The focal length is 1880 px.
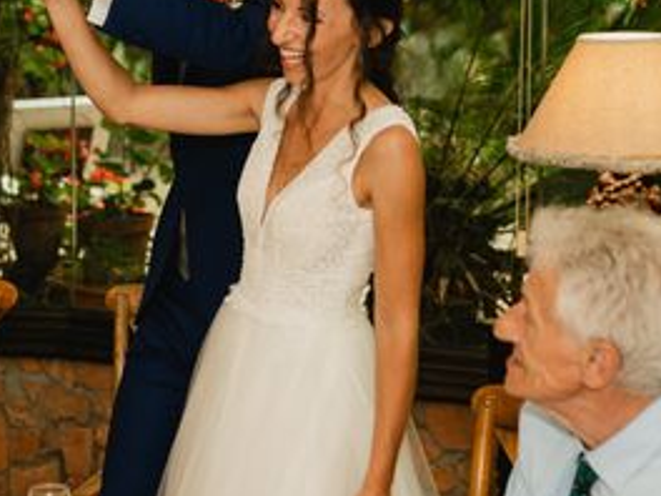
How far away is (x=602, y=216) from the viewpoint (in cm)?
210

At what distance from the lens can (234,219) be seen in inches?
127

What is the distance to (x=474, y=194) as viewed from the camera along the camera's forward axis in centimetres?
489

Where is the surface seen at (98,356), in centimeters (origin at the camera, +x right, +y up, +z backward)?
(-66, -31, -533)

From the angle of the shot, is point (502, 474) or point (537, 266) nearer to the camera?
point (537, 266)

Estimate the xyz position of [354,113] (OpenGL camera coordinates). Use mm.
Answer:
(38, 212, -2977)

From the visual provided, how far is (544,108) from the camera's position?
393 cm

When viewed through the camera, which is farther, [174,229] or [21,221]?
[21,221]

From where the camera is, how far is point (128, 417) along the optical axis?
132 inches

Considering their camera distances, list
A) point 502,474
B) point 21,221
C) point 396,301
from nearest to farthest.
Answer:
point 396,301 < point 502,474 < point 21,221

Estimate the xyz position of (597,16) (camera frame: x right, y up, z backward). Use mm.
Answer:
(660, 574, -4683)

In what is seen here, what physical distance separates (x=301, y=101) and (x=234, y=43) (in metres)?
0.15

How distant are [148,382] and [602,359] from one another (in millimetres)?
1409

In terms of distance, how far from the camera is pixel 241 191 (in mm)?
3113

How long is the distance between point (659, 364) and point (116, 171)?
3.45 metres

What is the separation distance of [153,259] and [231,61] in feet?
1.45

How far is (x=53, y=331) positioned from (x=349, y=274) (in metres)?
2.50

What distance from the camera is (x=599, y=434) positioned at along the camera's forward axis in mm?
2144

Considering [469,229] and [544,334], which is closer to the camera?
[544,334]

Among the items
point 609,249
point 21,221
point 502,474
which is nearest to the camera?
point 609,249

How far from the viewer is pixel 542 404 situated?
2.14 m

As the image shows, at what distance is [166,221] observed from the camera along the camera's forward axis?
3300mm

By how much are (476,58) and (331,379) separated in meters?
2.00
